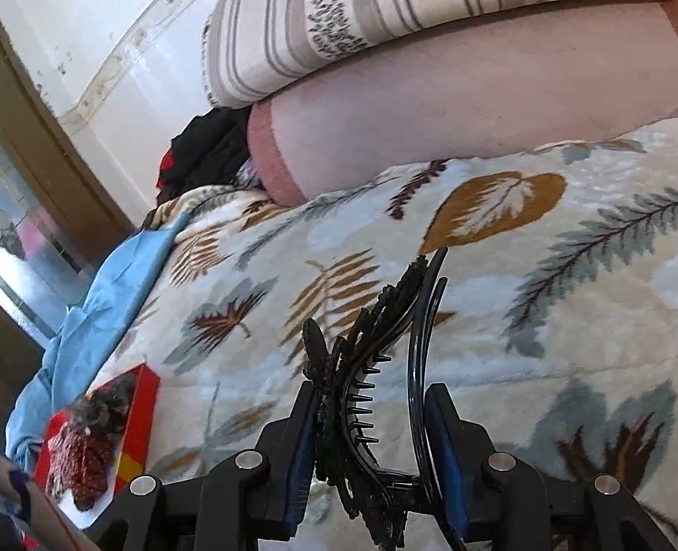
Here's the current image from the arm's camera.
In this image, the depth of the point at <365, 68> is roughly 442 millimetres.
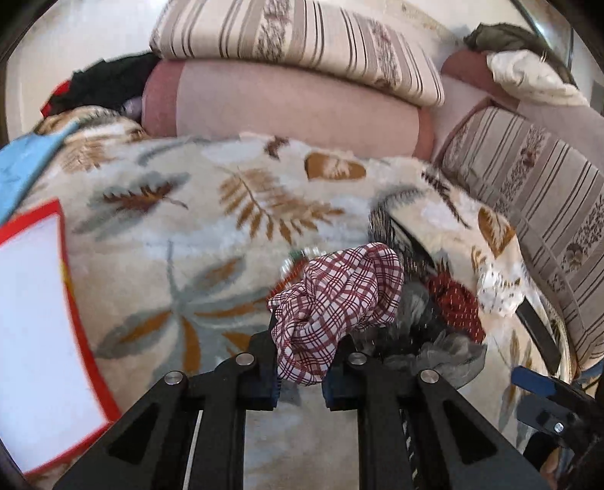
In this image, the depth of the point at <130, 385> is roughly 105 millimetres.
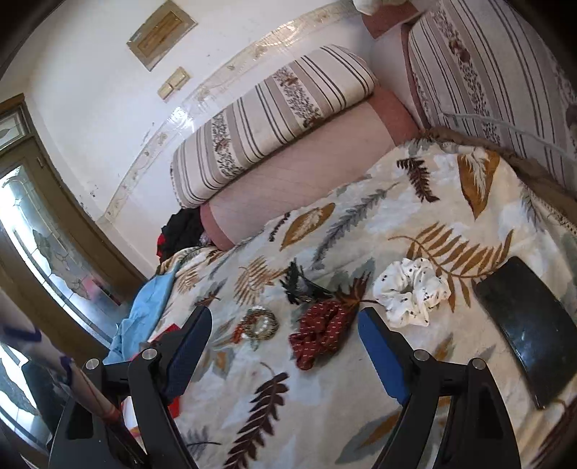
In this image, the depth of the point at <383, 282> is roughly 225 millimetres.
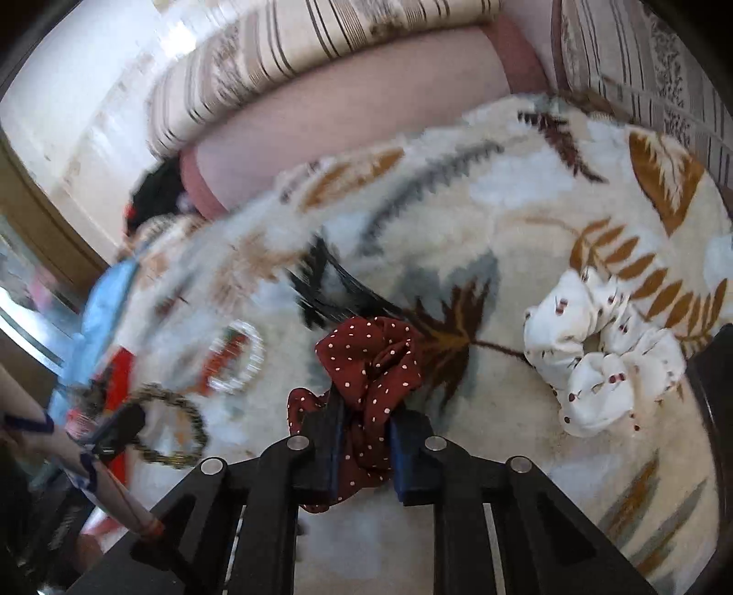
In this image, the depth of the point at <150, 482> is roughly 181 millimetres.
